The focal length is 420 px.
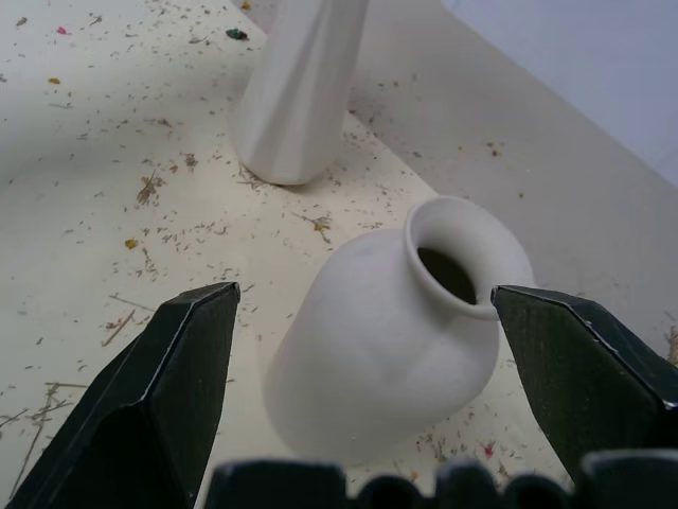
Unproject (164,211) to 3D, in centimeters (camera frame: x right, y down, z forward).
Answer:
(-10.6, -2.6, 26.0)

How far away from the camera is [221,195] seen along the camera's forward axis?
28.3 centimetres

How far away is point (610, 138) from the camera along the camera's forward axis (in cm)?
58.0

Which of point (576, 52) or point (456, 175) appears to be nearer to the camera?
point (456, 175)

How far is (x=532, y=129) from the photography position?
50.8cm

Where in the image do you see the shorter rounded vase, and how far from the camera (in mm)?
(393,339), 128 mm

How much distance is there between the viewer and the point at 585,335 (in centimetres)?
7.1

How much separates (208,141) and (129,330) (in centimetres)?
15.7

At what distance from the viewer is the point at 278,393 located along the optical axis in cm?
19.4

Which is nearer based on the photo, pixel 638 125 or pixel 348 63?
pixel 348 63

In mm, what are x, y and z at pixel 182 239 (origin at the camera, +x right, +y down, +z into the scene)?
(-93, -8, 253)

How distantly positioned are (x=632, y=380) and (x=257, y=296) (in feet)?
0.68

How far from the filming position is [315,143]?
281 mm

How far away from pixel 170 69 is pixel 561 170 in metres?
0.42

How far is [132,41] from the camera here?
34.8cm

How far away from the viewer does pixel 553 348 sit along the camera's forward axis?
81mm

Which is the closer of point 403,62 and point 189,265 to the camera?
point 189,265

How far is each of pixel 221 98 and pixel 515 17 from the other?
486 millimetres
